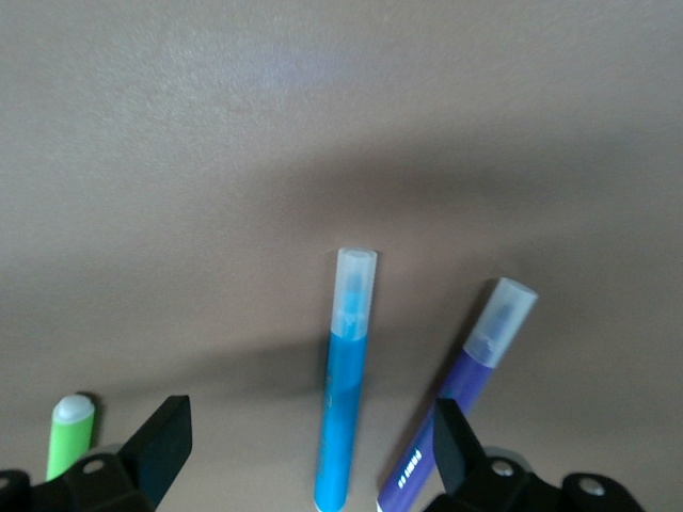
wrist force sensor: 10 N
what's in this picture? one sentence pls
A blue marker, a purple marker and a partly visible green object with a pale end lie on a plain greyish surface, with black gripper fingers at the bottom edge.
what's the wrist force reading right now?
10 N
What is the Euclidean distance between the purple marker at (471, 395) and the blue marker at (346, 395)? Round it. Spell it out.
five centimetres
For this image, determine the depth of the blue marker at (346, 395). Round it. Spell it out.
eighteen centimetres
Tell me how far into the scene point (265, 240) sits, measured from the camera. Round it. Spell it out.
seventeen centimetres
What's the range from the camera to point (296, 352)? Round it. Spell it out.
eighteen centimetres
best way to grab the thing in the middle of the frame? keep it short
Close the fingers gently across its narrow width, around the middle of the barrel.
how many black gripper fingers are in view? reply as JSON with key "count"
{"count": 2}
